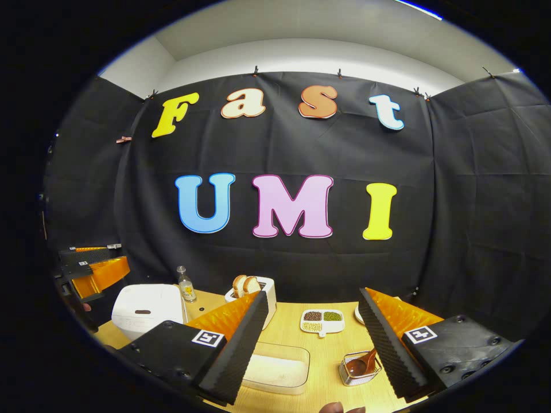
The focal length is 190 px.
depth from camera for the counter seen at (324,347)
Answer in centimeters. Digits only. 38.6
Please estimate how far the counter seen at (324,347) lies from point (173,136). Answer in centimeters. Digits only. 122.1
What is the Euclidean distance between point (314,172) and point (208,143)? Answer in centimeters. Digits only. 56.9
